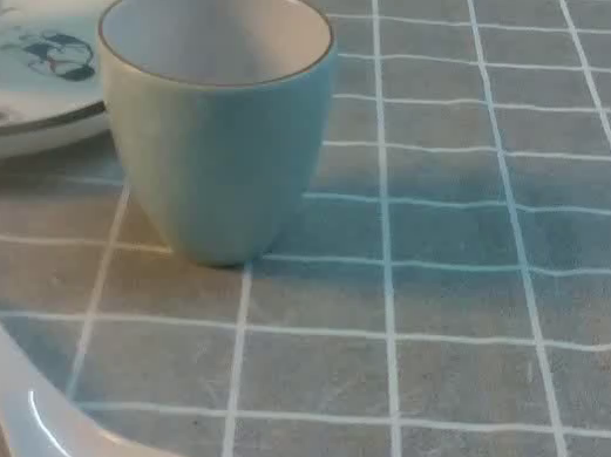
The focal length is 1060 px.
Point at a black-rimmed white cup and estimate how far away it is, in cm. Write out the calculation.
Position in the image: (216, 48)
Edge pixels: (110, 123), (325, 123)
Span in the image = 325 - 110 = 215 px
Real span ≈ 6.7 cm
Distance = focal length * real span / span in the image = 1060 * 6.7 / 215 = 33.0 cm
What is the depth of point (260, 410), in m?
0.319
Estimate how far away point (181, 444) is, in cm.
30.6
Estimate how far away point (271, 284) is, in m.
0.365
